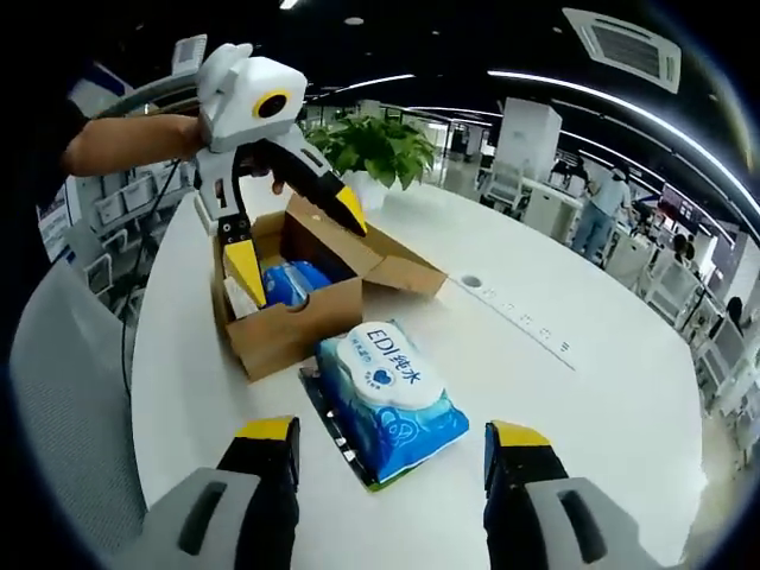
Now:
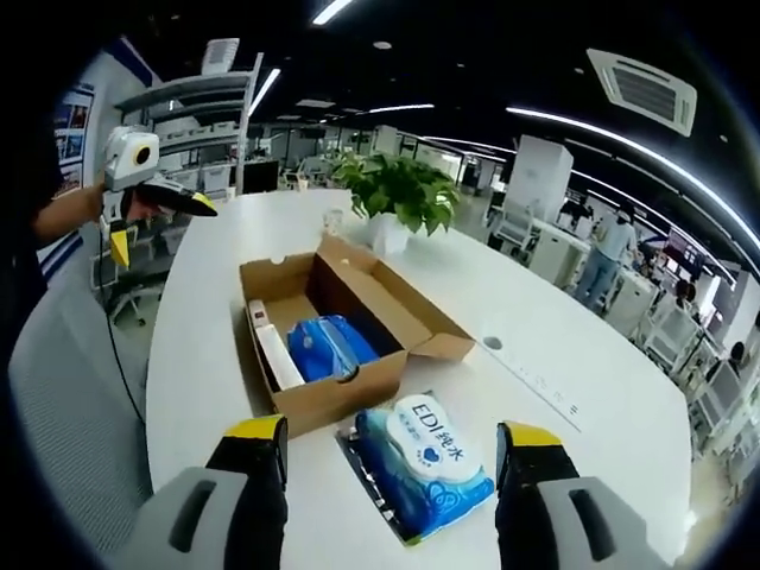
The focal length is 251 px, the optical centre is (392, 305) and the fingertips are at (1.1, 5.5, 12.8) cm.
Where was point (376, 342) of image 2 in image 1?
[335, 277]
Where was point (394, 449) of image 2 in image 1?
[345, 374]
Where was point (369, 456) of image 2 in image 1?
[328, 390]
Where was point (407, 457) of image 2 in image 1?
[355, 379]
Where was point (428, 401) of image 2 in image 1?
[386, 328]
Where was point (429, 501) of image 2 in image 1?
[381, 431]
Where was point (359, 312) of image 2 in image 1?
[323, 256]
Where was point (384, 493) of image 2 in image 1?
[345, 431]
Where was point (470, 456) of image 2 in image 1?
[430, 380]
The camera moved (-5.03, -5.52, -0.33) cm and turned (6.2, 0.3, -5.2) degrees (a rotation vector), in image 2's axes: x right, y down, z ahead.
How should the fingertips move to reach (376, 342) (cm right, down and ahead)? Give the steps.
Same point in image 1: (335, 277)
Lens distortion: small
Corrected for the turn = (335, 277) rotated by (-6.2, -0.3, 5.2) degrees = (336, 299)
Disparity in y = 299 - 342 = -43 px
Pixels from centre = 299 - 305 = -6 px
Depth = (focal length · move down - pixels from centre · move ahead) / disparity = (251 · (-5.52) - (-6) · (-0.33)) / (-43) = (-1385.52 - 1.98) / (-43) = -1387.5 / (-43) = 32.3 cm
Right of the camera = (x - centre x) · depth / focal length = (376 - 392) · 32.3 / 251 = -2.1 cm
Down from the camera = (y - centre y) · depth / focal length = (342 - 305) · 32.3 / 251 = 4.8 cm
From the fingertips = (right, down, depth) - fingertips = (-2.1, 4.8, 32.3) - (1.1, 5.5, 12.8) = (-3.2, -0.7, 19.5) cm
Would closing now pinch that exact spot? no
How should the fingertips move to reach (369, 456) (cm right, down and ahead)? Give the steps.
Same point in image 1: (328, 390)
Lens distortion: noticeable, but triangulation still works here
Corrected for the turn = (328, 390) rotated by (-6.2, -0.3, 5.2) degrees = (315, 415)
Disparity in x = 315 - 369 = -54 px
Pixels from centre = 315 - 392 = -77 px
Depth = (focal length · move right - pixels from centre · move ahead) / disparity = (251 · (-5.03) - (-77) · (-0.33)) / (-54) = (-1262.53 - 25.41) / (-54) = -1287.94 / (-54) = 23.9 cm
Right of the camera ≈ -2.4 cm
Down from the camera ≈ 16.6 cm
From the fingertips = (right, down, depth) - fingertips = (-2.4, 16.6, 23.9) - (1.1, 5.5, 12.8) = (-3.5, 11.1, 11.1) cm
Would closing now pinch that exact spot? no
